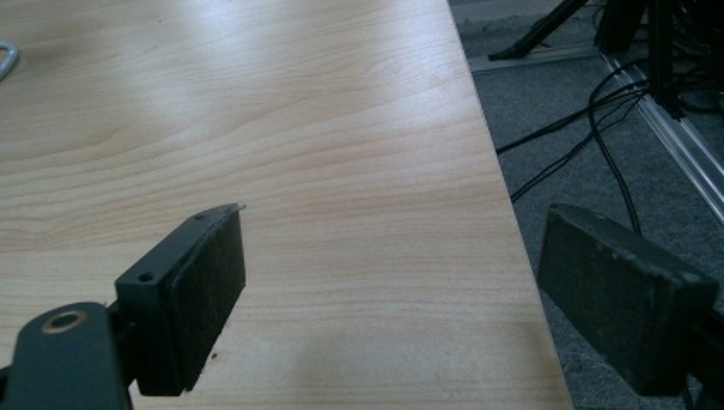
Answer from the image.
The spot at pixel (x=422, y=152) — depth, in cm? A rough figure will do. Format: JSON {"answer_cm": 16}
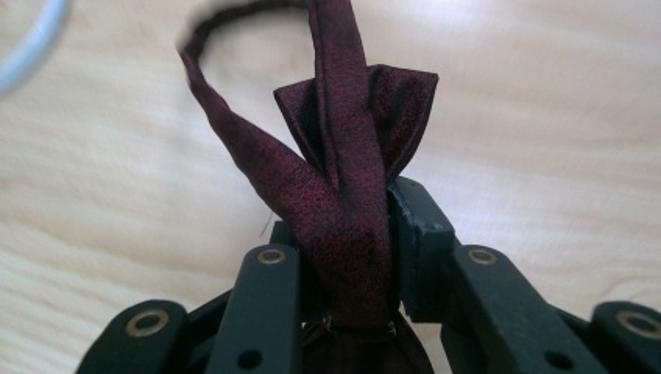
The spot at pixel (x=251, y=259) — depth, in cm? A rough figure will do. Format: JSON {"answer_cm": 7}
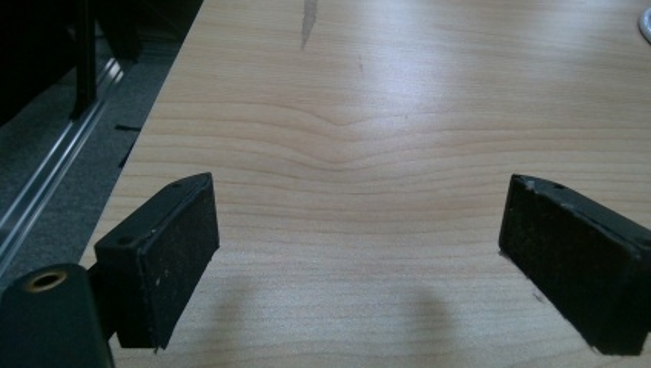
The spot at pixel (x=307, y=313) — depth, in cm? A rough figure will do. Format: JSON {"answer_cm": 13}
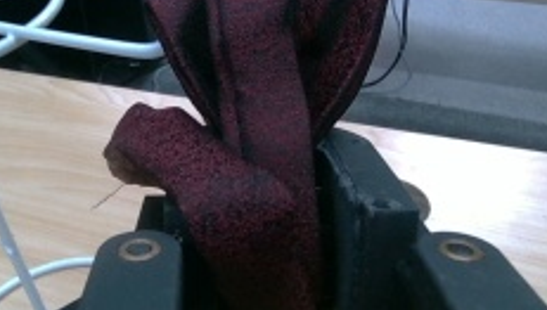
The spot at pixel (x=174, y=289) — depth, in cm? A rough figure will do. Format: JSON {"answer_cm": 6}
